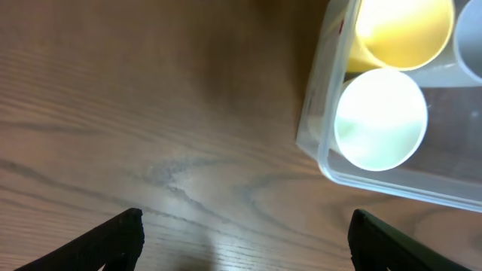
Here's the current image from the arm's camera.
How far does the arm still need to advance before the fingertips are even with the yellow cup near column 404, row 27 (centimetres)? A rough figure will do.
17
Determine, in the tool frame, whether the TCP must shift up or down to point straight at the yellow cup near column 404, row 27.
up
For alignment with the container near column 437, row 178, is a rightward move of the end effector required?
yes
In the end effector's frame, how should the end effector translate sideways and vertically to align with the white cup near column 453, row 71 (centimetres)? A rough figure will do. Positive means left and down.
-18, -3
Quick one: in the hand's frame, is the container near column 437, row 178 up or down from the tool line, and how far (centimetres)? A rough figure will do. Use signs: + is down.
10
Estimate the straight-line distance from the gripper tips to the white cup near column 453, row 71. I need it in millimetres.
237
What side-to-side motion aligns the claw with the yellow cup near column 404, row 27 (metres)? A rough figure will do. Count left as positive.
-0.15
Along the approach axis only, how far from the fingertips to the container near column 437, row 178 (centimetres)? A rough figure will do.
17
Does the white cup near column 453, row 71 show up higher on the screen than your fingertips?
yes
